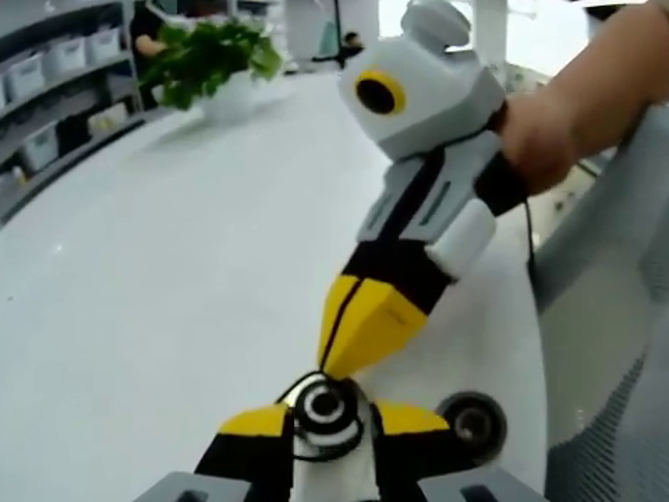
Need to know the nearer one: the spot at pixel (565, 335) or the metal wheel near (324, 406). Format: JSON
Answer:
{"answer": "metal wheel near (324, 406)"}
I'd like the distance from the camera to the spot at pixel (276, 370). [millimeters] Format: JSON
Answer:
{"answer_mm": 165}
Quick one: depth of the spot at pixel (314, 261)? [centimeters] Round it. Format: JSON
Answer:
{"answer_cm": 24}
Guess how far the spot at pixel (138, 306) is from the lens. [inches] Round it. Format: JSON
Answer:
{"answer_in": 8}
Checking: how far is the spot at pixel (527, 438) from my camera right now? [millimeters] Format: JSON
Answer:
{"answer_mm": 115}
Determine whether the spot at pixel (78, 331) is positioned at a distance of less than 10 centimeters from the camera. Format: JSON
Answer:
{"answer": false}
